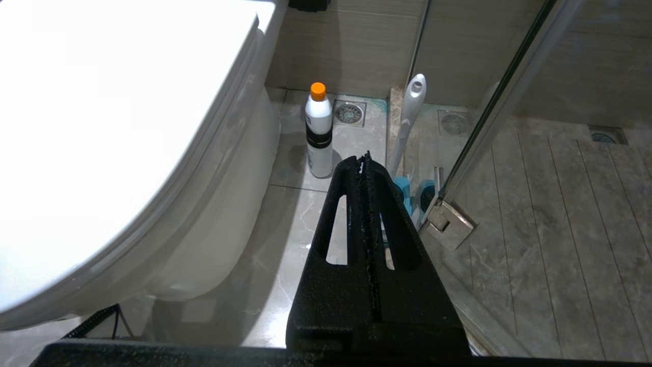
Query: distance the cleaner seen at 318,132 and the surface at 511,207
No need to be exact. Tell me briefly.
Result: Straight line: 45 centimeters.
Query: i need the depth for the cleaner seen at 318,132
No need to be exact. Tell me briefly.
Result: Around 75 centimeters.
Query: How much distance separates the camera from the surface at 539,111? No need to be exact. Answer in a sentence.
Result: It's about 30 centimeters away.
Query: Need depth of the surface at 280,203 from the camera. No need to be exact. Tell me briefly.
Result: About 85 centimeters from the camera.
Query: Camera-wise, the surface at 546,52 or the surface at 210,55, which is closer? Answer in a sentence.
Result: I'd say the surface at 546,52.
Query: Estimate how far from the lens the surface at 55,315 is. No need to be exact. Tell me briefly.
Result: About 35 centimeters from the camera.
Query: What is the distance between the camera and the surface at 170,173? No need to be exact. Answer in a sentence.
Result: The depth is 37 centimeters.
